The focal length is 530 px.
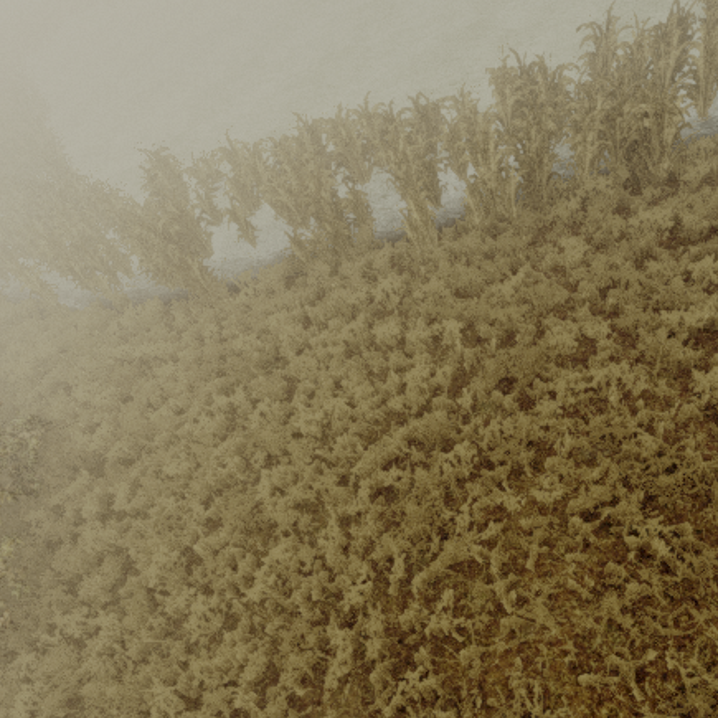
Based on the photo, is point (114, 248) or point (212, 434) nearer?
point (212, 434)

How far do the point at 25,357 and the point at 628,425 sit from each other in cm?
1343

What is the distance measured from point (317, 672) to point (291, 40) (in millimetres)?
24941

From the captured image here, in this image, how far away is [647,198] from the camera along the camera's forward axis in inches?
377

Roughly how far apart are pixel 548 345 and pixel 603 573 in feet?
11.7

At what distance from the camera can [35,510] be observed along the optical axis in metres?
10.3

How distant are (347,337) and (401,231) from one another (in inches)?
138

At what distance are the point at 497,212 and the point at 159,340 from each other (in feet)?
25.6

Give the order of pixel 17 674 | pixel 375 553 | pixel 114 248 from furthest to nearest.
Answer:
pixel 114 248 > pixel 17 674 > pixel 375 553

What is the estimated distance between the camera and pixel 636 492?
6.60 meters

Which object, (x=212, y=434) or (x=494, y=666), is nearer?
(x=494, y=666)

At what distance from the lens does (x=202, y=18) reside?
102 ft

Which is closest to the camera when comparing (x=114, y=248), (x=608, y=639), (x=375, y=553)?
(x=608, y=639)

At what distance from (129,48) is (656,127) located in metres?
33.7

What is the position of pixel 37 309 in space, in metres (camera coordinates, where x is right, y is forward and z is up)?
(-9.43, 15.82, 1.42)

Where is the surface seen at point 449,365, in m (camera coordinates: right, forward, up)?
(1.50, 8.64, -0.12)

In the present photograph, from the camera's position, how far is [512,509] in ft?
23.6

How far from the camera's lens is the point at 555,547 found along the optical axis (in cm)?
675

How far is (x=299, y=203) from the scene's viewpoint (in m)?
12.2

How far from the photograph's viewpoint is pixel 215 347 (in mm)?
11019

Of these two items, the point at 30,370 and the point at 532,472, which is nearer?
the point at 532,472

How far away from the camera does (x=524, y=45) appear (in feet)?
52.8

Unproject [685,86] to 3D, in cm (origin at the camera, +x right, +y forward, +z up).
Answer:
(666, 1072, 552)
